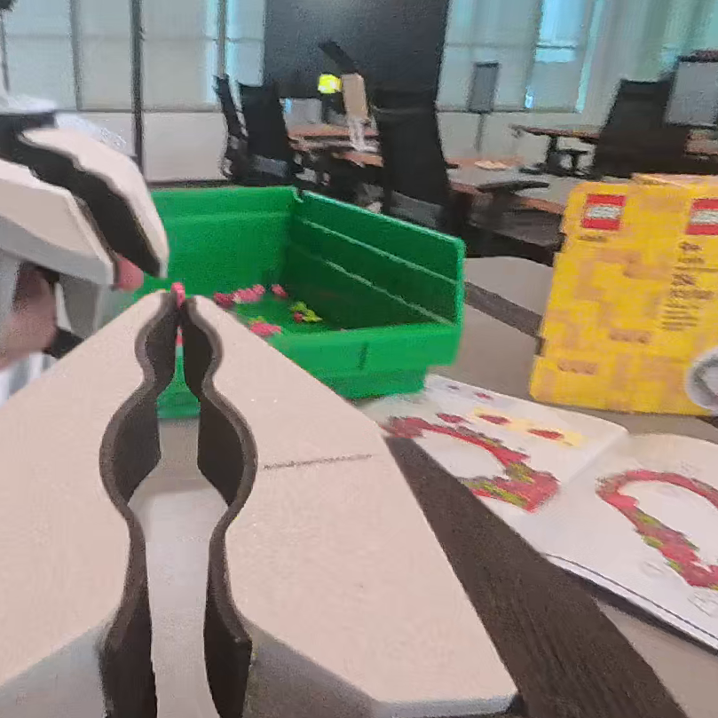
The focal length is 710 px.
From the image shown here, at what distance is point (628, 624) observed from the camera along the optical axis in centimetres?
30.8

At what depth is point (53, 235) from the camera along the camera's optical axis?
6.30 inches

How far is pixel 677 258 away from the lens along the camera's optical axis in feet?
1.560

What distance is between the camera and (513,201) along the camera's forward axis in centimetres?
259.8

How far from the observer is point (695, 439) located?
455mm

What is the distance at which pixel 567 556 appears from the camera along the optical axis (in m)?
0.334

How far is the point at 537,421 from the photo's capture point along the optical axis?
0.474m

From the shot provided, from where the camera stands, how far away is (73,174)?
0.192 metres

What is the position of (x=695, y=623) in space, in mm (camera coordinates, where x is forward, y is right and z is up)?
(307, 117, -99)

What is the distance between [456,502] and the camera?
3.57 inches
